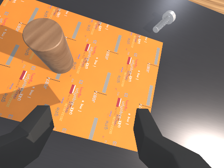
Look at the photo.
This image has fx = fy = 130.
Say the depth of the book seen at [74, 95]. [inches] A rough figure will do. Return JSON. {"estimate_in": 7}
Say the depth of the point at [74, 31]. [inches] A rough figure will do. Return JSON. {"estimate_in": 7}
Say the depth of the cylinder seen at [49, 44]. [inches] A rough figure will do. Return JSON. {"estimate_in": 4}
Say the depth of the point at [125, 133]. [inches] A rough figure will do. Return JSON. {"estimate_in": 7}
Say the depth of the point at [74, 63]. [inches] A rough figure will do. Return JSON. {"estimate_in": 7}
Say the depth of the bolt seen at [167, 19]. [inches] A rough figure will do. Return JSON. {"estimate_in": 9}
